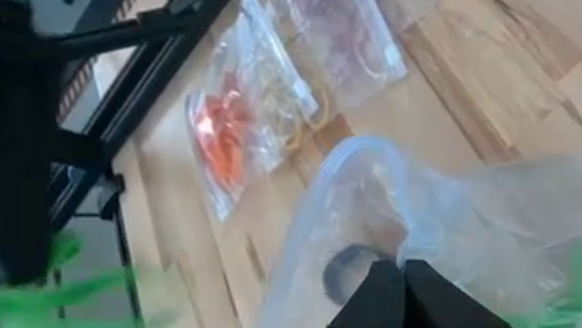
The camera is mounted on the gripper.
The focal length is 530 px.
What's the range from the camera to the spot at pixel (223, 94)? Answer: 52.7 cm
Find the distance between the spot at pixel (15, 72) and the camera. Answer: 16.5 cm
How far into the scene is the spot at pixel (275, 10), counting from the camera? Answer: 48.7 cm
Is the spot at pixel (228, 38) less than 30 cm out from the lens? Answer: no
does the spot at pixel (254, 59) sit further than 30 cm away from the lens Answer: yes
